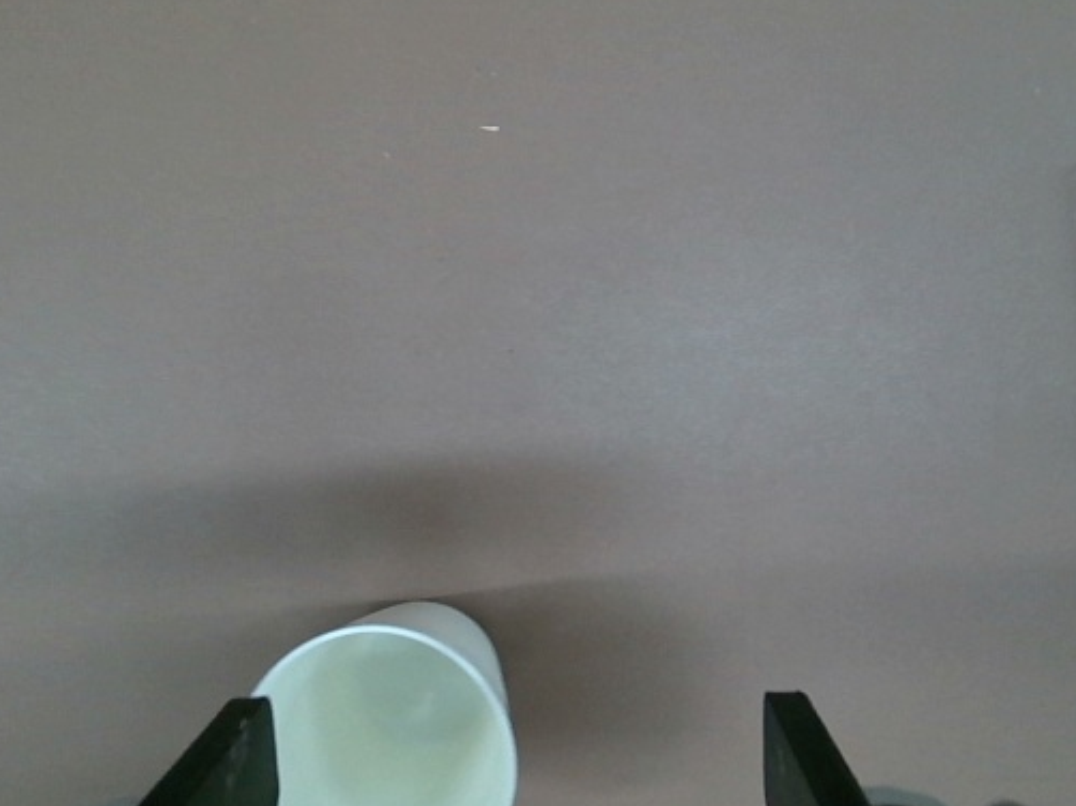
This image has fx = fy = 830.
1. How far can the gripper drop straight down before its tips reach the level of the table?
13.5 cm.
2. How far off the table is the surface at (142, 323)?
0.0 cm.
